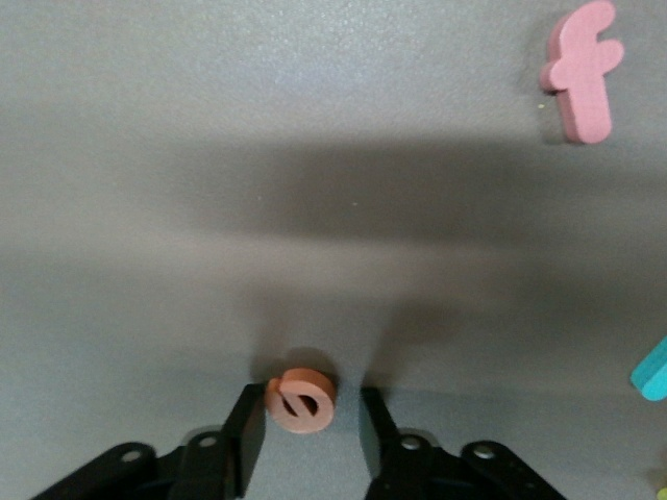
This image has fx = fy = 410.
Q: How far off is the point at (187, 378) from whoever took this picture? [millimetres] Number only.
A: 156
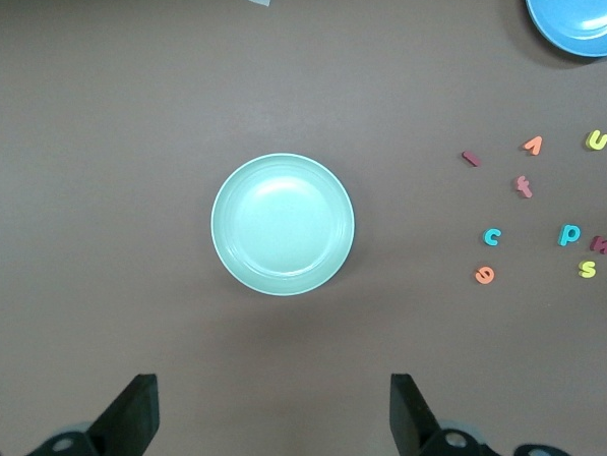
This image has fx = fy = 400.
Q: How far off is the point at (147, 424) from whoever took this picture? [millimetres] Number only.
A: 139
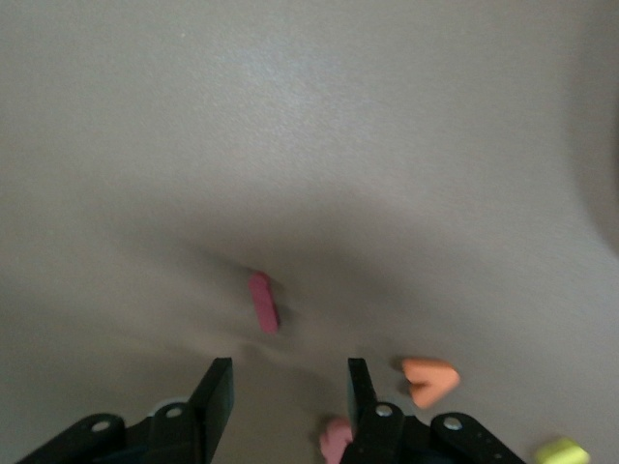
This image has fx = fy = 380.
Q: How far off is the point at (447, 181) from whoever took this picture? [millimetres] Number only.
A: 171
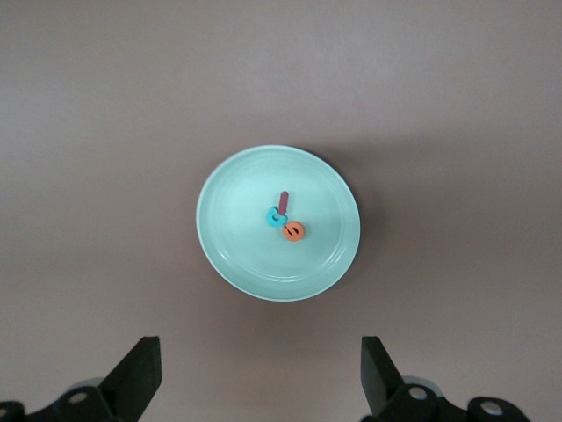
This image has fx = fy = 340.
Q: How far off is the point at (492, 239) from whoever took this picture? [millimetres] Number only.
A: 399
